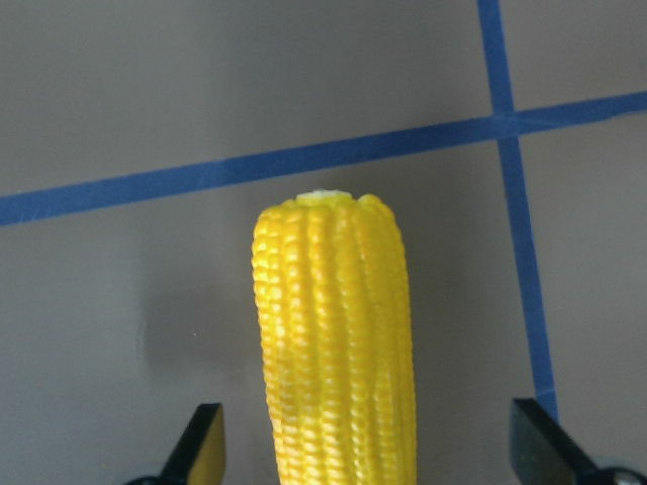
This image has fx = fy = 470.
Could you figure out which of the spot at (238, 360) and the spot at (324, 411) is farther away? The farther one is the spot at (238, 360).
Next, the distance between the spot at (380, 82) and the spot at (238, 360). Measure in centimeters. They're about 12.0 centimeters apart.
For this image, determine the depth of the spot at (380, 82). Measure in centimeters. About 18.1 centimeters from the camera.
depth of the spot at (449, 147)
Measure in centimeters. It's 18.9 centimeters away.
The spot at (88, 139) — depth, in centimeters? Close to 16.2 centimeters.
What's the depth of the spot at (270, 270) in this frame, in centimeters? Close to 14.3 centimeters.
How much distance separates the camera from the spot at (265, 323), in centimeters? Its depth is about 14.9 centimeters.
